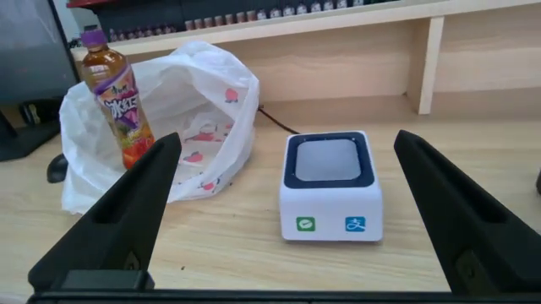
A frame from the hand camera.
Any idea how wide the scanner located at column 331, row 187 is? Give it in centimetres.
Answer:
Around 9.1 cm across.
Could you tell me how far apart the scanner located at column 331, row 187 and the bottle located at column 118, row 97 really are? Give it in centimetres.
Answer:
32.3 cm or so.
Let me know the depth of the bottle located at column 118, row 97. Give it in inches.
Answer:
Maybe 15.4 in.
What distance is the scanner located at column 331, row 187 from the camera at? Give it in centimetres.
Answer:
The camera is 26.1 cm from the scanner located at column 331, row 187.
